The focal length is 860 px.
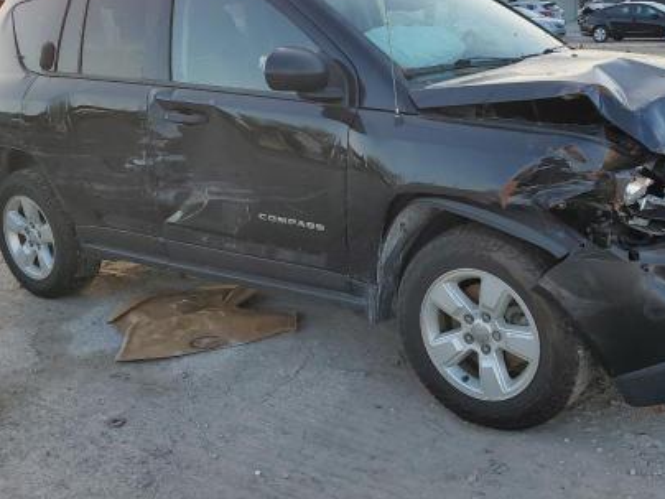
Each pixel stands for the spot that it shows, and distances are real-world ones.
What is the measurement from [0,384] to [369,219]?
203 cm

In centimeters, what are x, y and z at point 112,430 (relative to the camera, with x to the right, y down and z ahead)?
(-92, 76, 371)

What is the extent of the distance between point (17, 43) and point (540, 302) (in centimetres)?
362

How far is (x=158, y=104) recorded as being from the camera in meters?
4.15

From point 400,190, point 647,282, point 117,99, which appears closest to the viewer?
point 647,282

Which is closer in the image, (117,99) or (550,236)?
(550,236)

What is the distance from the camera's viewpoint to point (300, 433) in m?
3.56

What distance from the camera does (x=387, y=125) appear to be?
3.38 metres

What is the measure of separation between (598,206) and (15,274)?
3852mm

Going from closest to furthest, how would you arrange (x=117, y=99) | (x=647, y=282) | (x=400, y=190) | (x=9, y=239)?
(x=647, y=282), (x=400, y=190), (x=117, y=99), (x=9, y=239)

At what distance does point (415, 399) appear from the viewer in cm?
374

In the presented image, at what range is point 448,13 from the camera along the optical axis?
4.16m

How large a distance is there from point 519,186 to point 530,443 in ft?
3.35

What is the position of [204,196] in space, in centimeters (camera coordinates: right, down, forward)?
(-59, -25, 405)

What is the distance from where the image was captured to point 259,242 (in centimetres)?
393

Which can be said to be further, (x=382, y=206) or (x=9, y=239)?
(x=9, y=239)

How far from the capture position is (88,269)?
520 centimetres

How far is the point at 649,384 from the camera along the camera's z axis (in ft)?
9.61

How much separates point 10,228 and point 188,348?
167cm

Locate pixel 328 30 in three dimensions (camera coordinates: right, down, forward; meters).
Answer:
(-0.02, -0.92, 3.59)

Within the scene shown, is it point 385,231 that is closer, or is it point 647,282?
point 647,282

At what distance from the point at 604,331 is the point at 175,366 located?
2194 millimetres

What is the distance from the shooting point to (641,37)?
28.0m
